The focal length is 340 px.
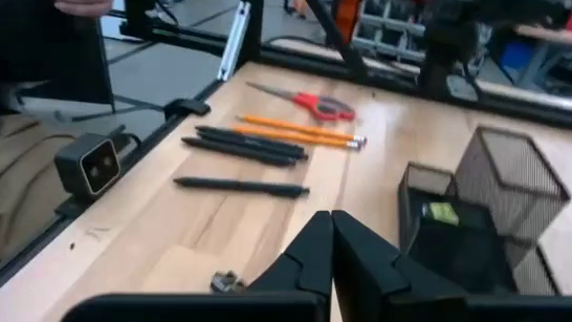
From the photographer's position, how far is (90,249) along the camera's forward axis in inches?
11.16

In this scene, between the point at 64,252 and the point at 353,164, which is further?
the point at 353,164

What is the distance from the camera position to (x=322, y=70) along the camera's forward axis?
25.61 inches

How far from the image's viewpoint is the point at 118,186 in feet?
1.142

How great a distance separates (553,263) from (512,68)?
3.310m

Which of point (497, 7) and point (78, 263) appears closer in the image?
point (78, 263)

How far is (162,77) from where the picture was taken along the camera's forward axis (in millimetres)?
2432

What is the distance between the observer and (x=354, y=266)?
0.072 m

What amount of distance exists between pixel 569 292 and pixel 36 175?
740mm

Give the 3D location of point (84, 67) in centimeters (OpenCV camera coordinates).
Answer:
(-110.4, -51.0, 188.2)

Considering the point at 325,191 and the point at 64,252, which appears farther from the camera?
the point at 325,191

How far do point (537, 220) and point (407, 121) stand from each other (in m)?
0.306

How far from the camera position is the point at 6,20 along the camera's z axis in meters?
0.499

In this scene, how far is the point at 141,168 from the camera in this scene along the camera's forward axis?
375 millimetres

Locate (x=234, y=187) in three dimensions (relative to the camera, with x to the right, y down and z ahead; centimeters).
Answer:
(-5.5, 2.8, 36.2)

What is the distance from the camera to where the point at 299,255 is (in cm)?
7.2

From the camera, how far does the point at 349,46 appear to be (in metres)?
0.621

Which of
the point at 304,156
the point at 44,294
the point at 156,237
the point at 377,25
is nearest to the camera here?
the point at 44,294

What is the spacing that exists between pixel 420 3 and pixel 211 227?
204.1cm

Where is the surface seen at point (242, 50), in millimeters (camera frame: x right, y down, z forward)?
(-82, -209, 650)

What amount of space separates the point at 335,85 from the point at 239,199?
1.172 ft

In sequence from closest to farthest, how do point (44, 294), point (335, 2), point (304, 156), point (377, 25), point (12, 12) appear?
1. point (44, 294)
2. point (304, 156)
3. point (12, 12)
4. point (377, 25)
5. point (335, 2)

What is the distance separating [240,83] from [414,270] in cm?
55.1
